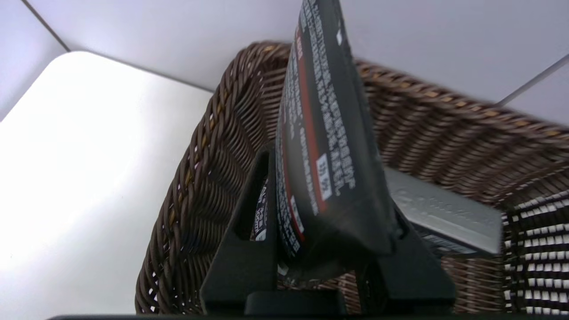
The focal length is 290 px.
distance from camera to the point at column 441, row 107 - 8 inches
the point at column 455, row 90 depth (from camera) - 8 inches
true distance the point at column 131, row 110 to the point at column 525, row 181 - 15 inches
the point at column 525, row 181 observed depth - 9 inches
sensor-to-point at column 554, row 33 distance - 6 inches
the point at column 131, row 110 camera depth - 12 inches
closer one (the point at column 90, row 112, the point at column 401, row 97) - The point at column 401, row 97
